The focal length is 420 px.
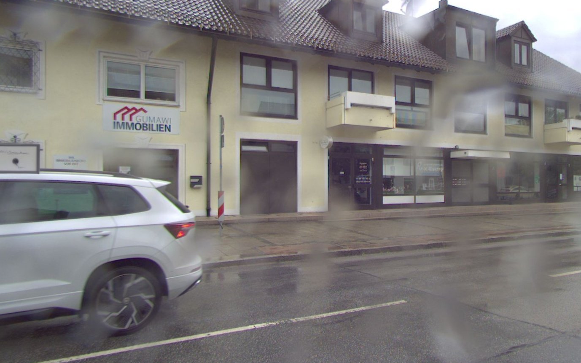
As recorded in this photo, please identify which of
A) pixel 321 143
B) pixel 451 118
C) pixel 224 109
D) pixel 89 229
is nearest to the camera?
pixel 89 229

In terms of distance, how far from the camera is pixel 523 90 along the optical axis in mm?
20821

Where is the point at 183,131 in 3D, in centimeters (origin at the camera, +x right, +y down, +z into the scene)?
(-347, -159, 1406)

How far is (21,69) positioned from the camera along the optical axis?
12856mm

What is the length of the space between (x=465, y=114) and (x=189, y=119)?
14.5 metres

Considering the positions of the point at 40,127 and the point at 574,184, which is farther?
the point at 574,184

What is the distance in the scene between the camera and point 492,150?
18.4 m

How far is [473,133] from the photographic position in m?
19.3

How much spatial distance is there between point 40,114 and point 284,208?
7.94 metres

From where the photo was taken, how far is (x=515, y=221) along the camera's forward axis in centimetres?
1407

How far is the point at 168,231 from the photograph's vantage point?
452 centimetres

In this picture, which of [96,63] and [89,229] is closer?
[89,229]

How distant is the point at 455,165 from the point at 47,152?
1597 cm

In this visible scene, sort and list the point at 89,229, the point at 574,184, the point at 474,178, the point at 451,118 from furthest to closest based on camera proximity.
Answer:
the point at 574,184 → the point at 474,178 → the point at 451,118 → the point at 89,229

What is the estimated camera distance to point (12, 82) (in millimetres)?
12505

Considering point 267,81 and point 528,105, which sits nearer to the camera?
point 267,81

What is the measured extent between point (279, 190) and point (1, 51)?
29.9 ft

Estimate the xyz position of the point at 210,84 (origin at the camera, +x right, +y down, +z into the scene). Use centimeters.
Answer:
(-266, -316, 1439)

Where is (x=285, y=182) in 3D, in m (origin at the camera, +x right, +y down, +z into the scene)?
(-0.16, 0.05, 15.58)

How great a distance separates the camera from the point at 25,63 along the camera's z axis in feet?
42.2

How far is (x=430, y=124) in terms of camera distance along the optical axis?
1833cm

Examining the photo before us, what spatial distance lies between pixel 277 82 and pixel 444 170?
28.9 feet

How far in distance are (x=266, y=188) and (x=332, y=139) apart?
3.21m
